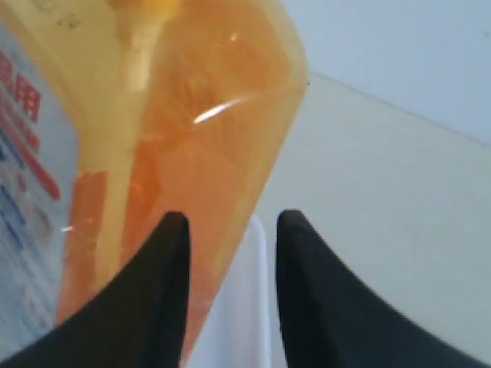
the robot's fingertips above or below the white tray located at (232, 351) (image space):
above
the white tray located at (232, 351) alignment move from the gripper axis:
0.2 centimeters to the left, 14.5 centimeters down
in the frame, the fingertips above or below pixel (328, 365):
above
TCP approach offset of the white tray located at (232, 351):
11.2 centimeters
